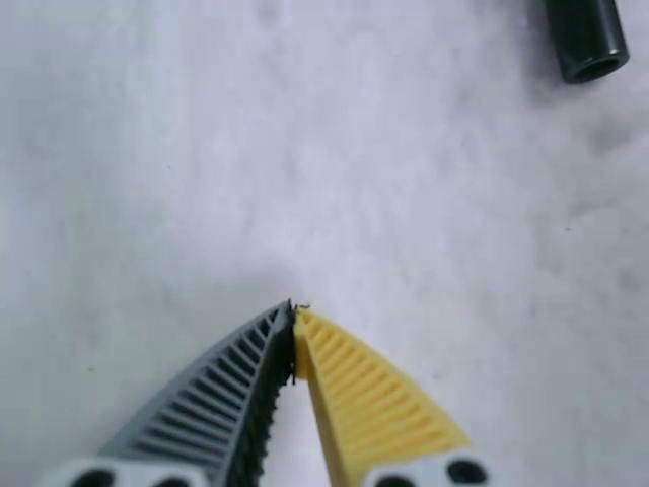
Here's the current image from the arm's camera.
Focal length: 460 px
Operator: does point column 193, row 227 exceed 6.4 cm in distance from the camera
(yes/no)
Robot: yes
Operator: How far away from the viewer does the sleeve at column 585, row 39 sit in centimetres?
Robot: 12.9 cm
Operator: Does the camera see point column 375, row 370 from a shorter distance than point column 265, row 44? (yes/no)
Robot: yes
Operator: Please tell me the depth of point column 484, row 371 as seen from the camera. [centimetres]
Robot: 13.3 cm
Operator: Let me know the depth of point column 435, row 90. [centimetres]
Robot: 14.3 cm
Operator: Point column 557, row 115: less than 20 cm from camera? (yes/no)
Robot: yes
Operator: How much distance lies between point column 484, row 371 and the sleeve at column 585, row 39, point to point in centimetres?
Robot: 9.9 cm
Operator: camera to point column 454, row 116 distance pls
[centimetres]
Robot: 14.2 cm
